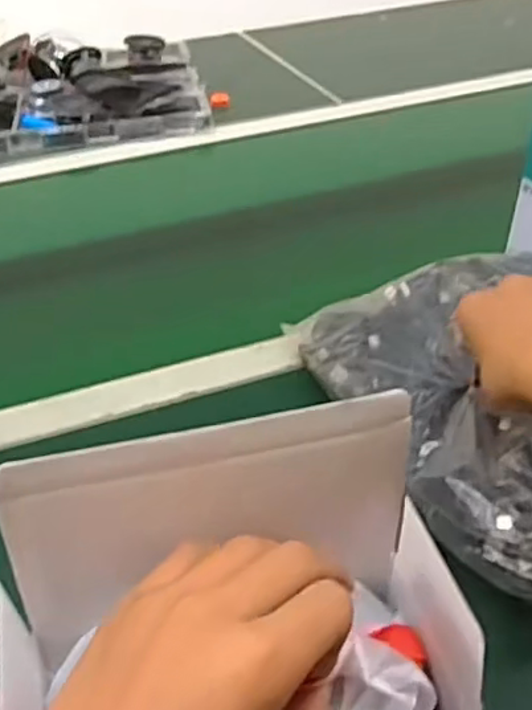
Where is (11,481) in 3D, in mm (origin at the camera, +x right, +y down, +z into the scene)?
(-95, 47, 272)

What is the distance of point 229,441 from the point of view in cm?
29.3

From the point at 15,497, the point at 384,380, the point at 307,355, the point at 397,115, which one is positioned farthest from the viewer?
the point at 397,115

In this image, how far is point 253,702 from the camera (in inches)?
8.98

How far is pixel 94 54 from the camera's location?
3.686 ft

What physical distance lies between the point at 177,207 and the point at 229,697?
0.875 metres

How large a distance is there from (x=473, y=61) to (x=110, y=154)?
0.833 m

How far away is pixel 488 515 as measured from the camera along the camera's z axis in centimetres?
42.8

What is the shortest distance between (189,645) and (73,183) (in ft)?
2.748

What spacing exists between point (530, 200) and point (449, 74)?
36.61 inches

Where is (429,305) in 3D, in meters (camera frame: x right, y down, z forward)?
(0.122, -0.038, 0.579)

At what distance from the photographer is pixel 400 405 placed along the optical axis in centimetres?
30.2

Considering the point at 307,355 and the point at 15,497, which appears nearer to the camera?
the point at 15,497

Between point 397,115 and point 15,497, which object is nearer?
point 15,497

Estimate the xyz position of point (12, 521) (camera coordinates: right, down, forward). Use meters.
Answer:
(-0.097, 0.064, 0.281)

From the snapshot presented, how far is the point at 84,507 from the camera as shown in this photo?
0.955ft

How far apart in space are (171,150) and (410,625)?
79.6 centimetres

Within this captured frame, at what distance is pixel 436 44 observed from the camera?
1.462 m

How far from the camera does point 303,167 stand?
40.21 inches

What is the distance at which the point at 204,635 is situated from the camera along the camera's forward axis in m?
0.243

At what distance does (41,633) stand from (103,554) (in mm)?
51

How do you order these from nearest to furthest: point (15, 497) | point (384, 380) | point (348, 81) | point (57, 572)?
point (15, 497) → point (57, 572) → point (384, 380) → point (348, 81)
